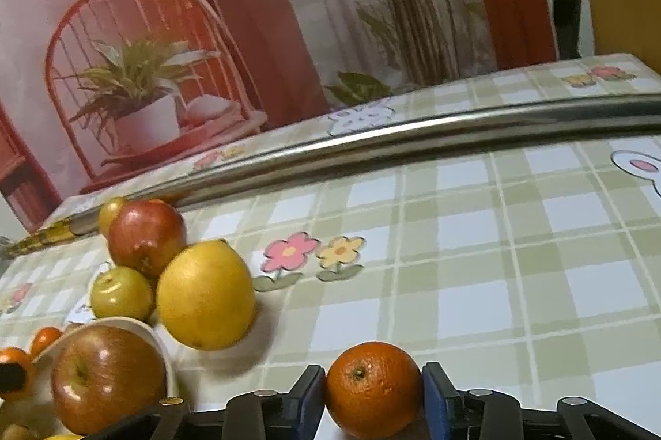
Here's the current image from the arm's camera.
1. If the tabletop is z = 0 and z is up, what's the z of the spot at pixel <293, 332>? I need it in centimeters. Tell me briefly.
It's 0.0cm up.
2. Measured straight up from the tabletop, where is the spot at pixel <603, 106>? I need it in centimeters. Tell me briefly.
It's 2.2cm up.
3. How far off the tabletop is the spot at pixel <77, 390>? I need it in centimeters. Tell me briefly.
Its height is 5.4cm.
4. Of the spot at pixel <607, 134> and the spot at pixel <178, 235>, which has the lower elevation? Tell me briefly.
It's the spot at pixel <607, 134>.
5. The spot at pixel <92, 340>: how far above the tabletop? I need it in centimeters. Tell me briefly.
Its height is 6.2cm.
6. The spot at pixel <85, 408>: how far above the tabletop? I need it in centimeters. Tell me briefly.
Its height is 4.9cm.
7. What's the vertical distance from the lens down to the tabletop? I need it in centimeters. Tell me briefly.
The camera is at 15.8cm.
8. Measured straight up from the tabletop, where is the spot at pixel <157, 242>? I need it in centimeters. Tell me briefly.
Its height is 3.4cm.
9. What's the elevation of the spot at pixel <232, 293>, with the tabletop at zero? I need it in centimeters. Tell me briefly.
Its height is 3.3cm.
